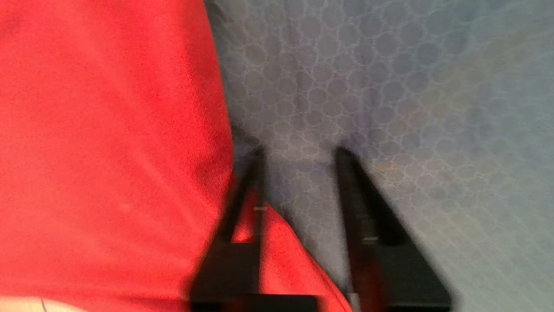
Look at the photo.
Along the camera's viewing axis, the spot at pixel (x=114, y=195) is 14.8 centimeters out.
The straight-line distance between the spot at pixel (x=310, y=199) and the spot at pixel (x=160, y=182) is 7.9 centimeters.
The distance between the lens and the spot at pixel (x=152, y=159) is 14.0 centimeters.
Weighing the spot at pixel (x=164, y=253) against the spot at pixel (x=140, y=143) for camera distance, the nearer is the spot at pixel (x=140, y=143).
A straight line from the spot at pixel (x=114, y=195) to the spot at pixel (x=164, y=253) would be 4.3 centimeters long.
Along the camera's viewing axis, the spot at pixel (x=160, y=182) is 14.4 centimeters out.
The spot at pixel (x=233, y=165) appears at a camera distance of 14.2 centimeters.
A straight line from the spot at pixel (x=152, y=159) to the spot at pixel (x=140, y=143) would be 1.0 centimeters long.
